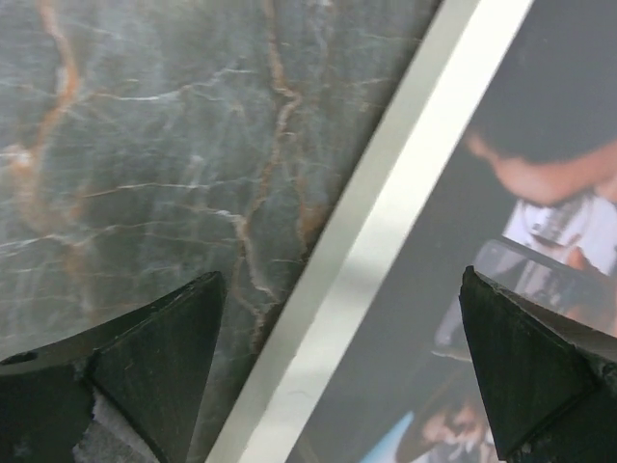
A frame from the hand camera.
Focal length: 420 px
So how far away from us is the spot at pixel (66, 21) in this picture? Give it in metres. Number only. 0.118
How far is it from the spot at pixel (66, 21) over to the spot at pixel (170, 213)? Give it in metres. Number only. 0.060
What's the distance from my viewpoint to the spot at pixel (173, 104)? Give it in metres. Number only. 0.134
Distance of the spot at pixel (253, 135) from the lens? Give it in metres. Number only. 0.146
